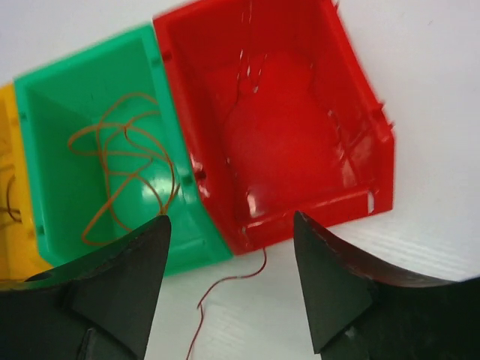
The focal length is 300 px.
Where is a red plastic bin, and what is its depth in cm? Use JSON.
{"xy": [287, 130], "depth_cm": 25.5}
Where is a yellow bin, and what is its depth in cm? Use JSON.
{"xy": [20, 260], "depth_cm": 28.6}
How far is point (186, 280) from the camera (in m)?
0.259
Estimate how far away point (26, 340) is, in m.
0.055
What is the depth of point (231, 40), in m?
0.235
